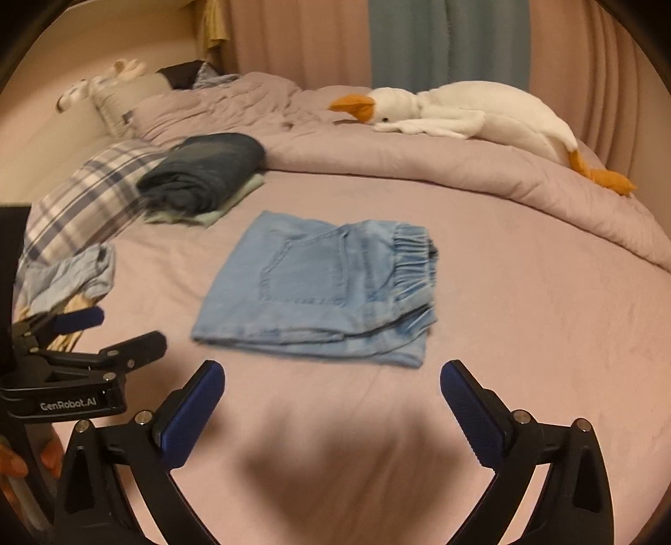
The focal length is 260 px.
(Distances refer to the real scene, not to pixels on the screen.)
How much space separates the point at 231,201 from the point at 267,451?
379mm

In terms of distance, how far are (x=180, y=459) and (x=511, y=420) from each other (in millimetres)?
108

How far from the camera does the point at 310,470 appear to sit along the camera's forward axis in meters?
0.158

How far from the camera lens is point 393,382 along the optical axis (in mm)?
203

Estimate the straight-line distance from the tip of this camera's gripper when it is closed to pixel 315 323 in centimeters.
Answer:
8.8

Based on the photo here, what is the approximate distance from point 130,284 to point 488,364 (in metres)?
0.461

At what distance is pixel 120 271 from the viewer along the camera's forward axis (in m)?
0.326

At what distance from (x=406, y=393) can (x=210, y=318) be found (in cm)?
19.2

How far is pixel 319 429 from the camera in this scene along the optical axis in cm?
18.2

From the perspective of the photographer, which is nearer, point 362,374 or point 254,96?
point 362,374

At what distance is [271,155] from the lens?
1.524 feet

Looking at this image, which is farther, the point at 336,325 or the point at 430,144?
the point at 430,144

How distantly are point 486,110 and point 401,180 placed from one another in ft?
1.118

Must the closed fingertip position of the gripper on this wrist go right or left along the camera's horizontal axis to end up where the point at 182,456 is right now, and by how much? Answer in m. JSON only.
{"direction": "left", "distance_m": 0.051}

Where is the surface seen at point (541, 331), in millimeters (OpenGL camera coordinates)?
(222, -49, -214)

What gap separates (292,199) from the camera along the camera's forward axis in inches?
16.05

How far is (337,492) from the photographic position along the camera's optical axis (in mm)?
144

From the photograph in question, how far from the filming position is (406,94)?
1.843 feet

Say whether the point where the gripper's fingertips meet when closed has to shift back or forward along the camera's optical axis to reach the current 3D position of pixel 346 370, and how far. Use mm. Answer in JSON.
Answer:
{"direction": "forward", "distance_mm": 86}

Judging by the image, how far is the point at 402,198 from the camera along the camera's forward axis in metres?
0.397

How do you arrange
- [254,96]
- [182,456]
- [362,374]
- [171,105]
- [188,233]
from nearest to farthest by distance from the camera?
1. [182,456]
2. [362,374]
3. [188,233]
4. [171,105]
5. [254,96]

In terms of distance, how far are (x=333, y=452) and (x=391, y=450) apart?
43 millimetres

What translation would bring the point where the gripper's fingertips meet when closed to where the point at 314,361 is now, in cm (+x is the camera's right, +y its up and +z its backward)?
(-1.8, -3.0, -9.4)

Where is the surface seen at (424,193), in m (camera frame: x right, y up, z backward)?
(0.153, 0.155, -0.407)

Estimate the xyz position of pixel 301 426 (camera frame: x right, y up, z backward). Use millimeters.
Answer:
(-25, -112, -185)

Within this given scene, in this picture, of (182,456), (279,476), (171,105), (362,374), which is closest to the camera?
(182,456)

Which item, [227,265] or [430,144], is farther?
[430,144]
